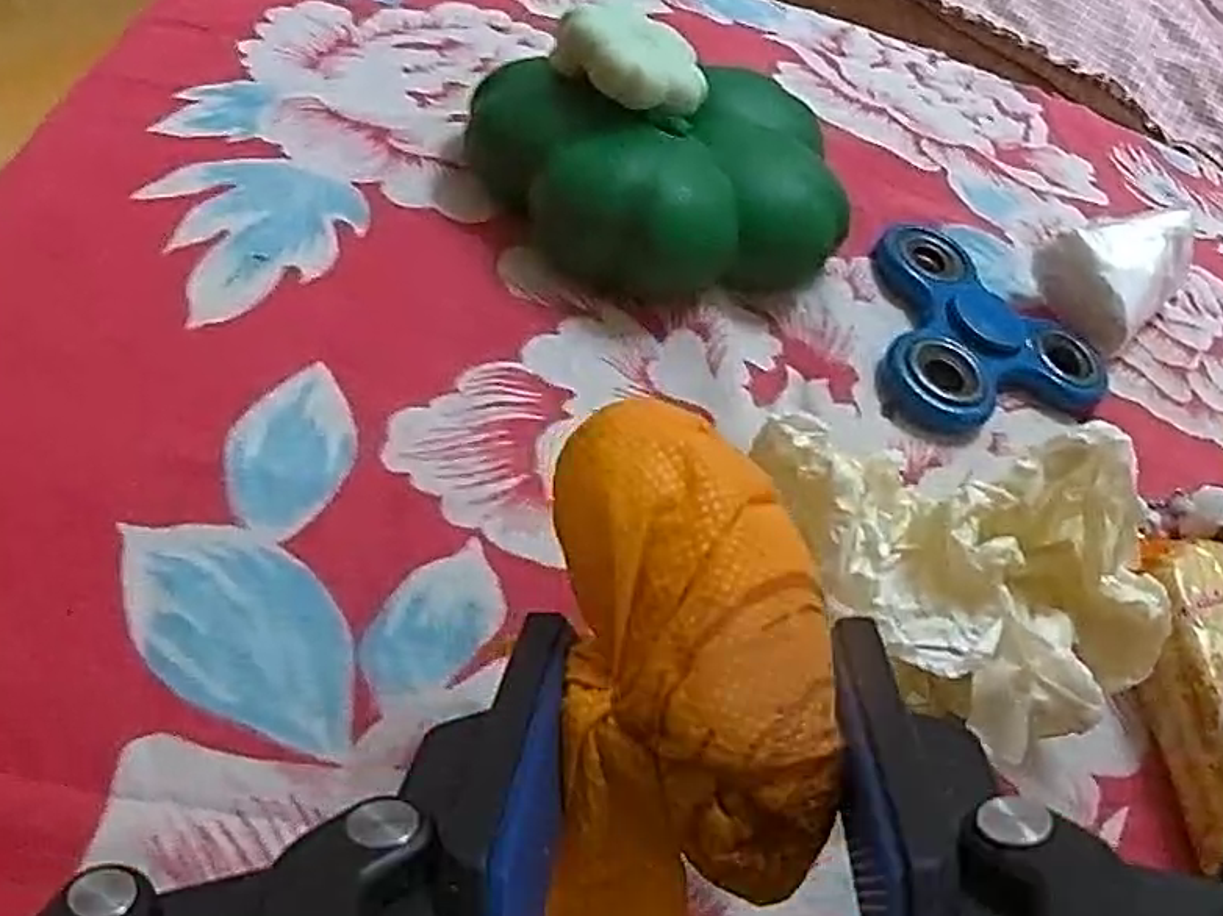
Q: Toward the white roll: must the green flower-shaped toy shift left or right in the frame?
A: Right.
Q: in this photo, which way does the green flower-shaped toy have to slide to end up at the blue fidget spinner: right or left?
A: Right.
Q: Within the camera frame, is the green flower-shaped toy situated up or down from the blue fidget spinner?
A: Up.
